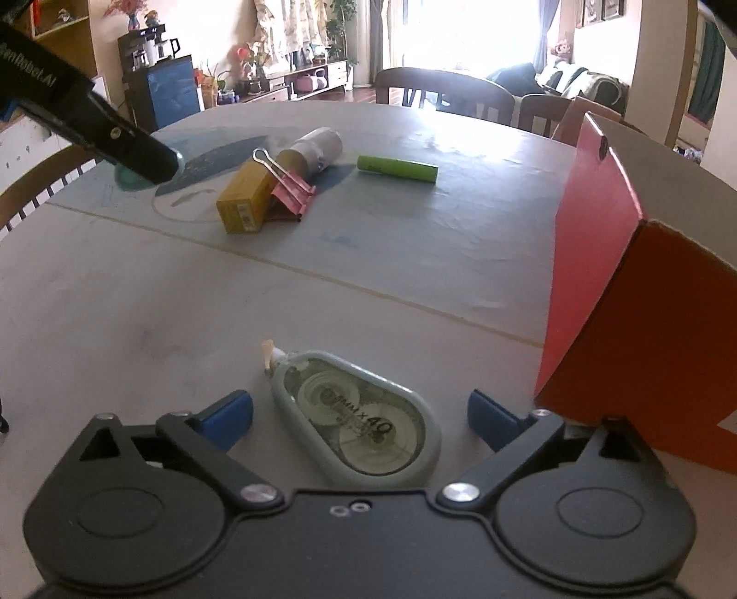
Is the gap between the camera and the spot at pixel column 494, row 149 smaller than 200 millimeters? no
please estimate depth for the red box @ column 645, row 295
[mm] approx. 85 millimeters
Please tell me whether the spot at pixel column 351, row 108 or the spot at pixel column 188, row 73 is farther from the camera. the spot at pixel column 188, row 73
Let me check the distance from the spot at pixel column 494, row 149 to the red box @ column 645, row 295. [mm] approx. 368 millimeters
